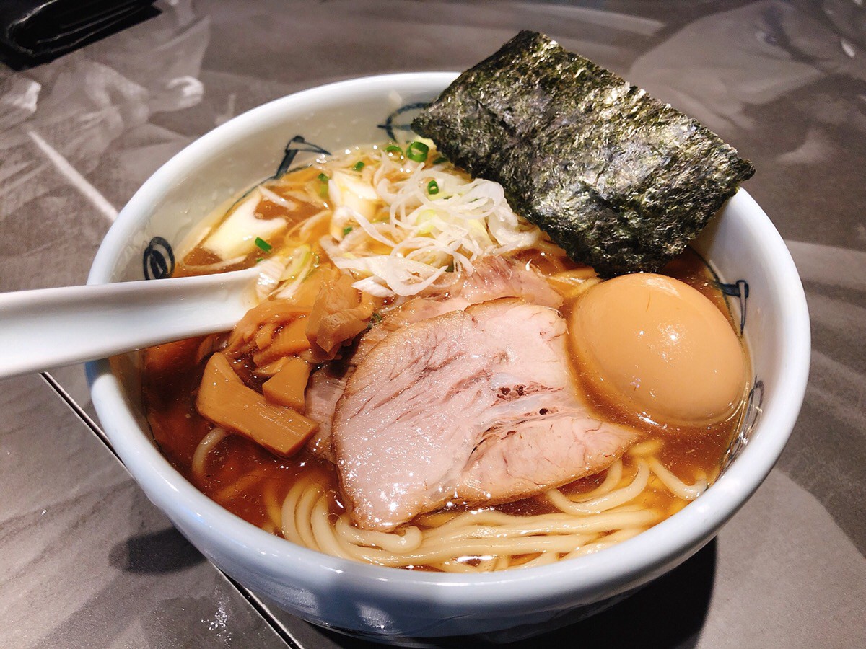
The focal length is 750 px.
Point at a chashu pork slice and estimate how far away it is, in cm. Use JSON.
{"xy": [467, 415], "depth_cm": 22.2}
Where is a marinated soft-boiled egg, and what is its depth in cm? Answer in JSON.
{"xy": [659, 350], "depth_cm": 22.1}
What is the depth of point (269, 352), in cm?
23.3
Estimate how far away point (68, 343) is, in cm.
19.1
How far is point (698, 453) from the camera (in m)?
0.22
